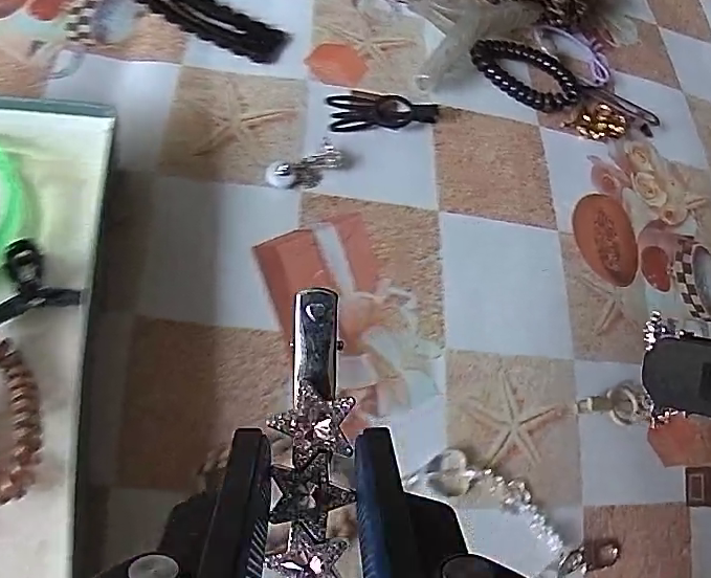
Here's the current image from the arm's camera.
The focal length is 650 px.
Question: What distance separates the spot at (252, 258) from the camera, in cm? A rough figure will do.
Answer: 26 cm.

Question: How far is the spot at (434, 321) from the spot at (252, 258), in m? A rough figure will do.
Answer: 0.08 m.

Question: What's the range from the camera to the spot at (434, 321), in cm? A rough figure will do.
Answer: 27 cm.

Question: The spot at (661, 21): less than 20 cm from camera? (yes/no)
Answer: No.

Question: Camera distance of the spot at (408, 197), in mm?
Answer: 293 mm.

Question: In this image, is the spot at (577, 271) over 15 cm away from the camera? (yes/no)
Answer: Yes.

